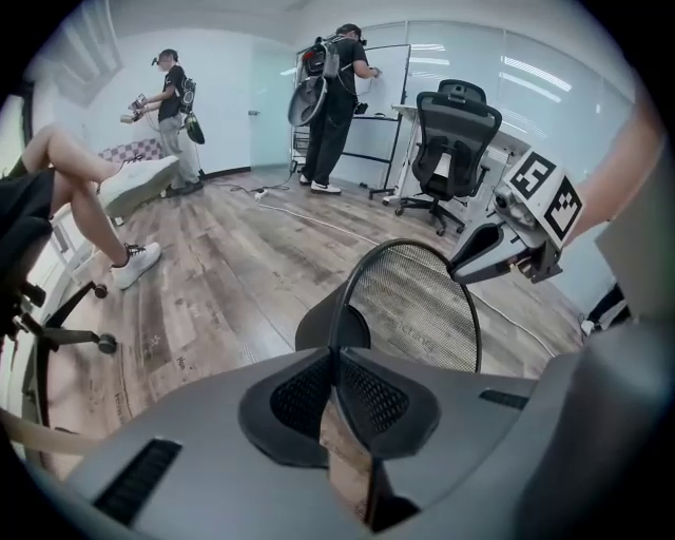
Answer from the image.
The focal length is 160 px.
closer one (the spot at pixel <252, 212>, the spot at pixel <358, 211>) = spot at pixel <252, 212>
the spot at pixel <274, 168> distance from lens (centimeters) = 259.4
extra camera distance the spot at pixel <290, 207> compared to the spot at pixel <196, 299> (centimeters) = 67.6
